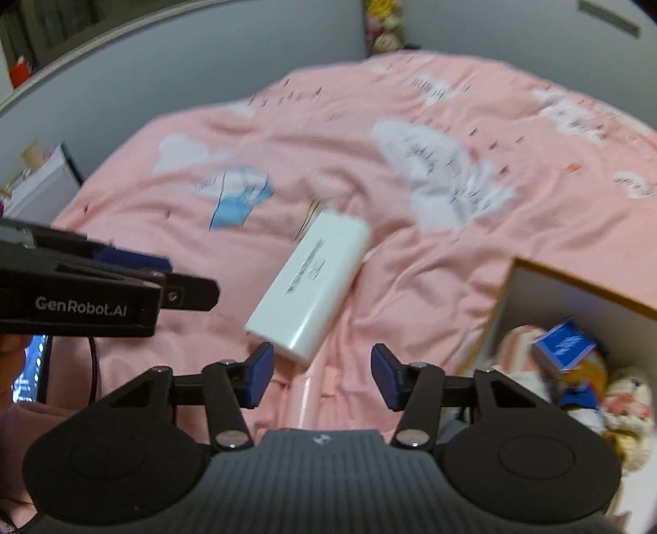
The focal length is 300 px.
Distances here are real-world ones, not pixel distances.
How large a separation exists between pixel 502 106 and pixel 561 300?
1.711 ft

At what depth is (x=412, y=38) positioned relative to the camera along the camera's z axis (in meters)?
1.614

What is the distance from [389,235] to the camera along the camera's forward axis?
1.134 feet

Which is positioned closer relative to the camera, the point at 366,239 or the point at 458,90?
the point at 366,239

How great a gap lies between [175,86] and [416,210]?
1245mm

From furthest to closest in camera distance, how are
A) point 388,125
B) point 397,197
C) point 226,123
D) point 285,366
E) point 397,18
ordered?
point 397,18
point 226,123
point 388,125
point 397,197
point 285,366

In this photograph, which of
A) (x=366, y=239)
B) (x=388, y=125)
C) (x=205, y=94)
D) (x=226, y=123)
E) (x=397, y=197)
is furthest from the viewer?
(x=205, y=94)

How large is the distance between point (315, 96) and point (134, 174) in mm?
458

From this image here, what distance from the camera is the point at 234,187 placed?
31.0cm

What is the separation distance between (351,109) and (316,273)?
39.1 cm

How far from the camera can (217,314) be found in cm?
25.6

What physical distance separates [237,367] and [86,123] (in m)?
1.321

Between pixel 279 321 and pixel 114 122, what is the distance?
48.69 inches

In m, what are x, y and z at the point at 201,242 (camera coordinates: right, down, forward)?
(-0.113, -0.033, 0.266)

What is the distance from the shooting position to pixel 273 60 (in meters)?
1.276

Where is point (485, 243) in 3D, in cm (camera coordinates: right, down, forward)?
(18.5, -3.9, 31.8)

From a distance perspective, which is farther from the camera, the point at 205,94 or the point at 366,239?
the point at 205,94

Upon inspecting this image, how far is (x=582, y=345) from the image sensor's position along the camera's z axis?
7.08 inches

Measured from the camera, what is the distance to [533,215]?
0.322 m

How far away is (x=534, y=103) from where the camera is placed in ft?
1.631

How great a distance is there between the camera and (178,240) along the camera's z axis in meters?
0.258

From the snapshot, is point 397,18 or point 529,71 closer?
point 529,71

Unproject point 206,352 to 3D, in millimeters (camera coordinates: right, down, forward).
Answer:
(-97, 61, 237)
